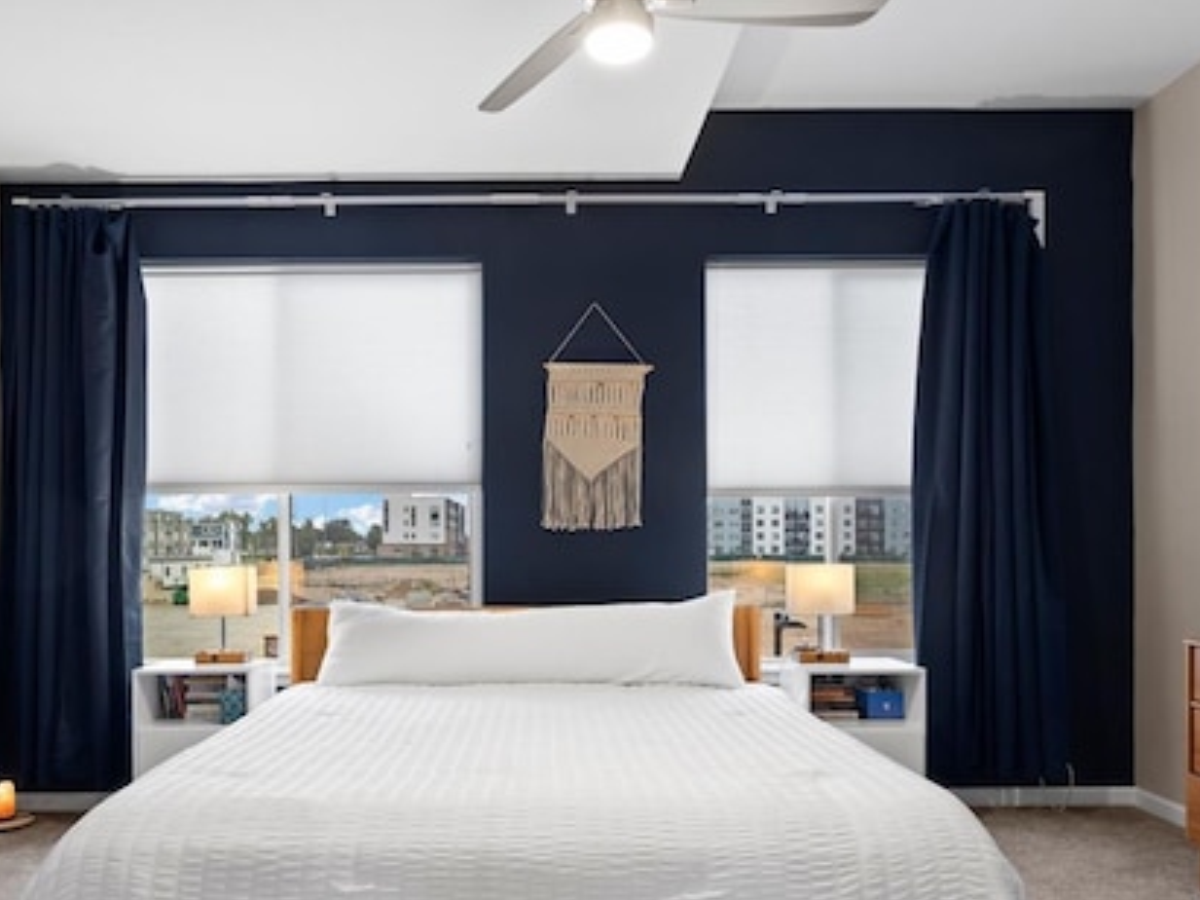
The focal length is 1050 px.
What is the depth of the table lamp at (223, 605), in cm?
400.8
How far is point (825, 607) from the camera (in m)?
3.939
